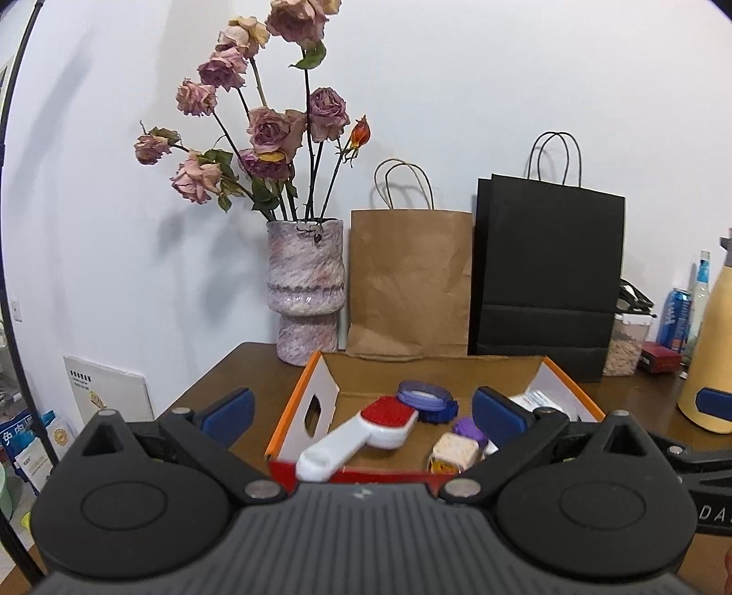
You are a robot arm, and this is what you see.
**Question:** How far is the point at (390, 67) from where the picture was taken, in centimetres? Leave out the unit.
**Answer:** 51.7

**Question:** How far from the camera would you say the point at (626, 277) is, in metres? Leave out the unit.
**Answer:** 0.558

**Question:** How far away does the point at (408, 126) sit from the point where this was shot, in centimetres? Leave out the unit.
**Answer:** 54.6

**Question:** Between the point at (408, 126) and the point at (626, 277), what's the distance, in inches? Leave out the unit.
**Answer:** 21.1

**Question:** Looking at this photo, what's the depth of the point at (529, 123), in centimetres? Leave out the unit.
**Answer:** 51.2

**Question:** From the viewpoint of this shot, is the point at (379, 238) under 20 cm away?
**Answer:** No

